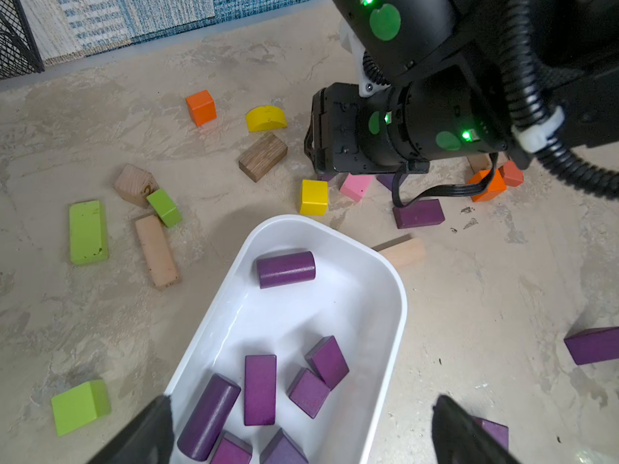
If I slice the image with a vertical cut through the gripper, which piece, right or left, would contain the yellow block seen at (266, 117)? left
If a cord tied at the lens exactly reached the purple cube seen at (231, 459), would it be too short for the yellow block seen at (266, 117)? yes
